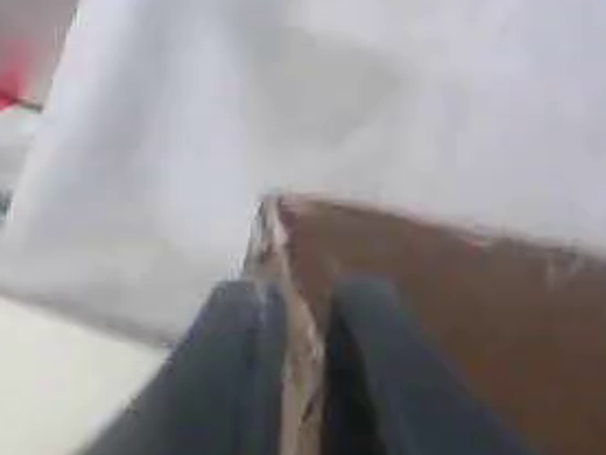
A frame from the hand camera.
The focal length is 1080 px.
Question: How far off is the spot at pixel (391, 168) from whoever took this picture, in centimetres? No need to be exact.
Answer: Roughly 67 cm.

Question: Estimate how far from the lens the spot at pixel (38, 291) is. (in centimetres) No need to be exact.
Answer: About 74 cm.

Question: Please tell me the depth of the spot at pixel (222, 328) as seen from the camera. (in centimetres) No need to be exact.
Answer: Roughly 10 cm.

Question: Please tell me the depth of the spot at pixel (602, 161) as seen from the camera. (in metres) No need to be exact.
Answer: The depth is 0.66 m.

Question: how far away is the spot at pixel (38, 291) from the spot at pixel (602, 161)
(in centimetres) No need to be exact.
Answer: Approximately 38 cm.

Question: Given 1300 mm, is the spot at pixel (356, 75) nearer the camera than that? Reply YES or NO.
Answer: YES

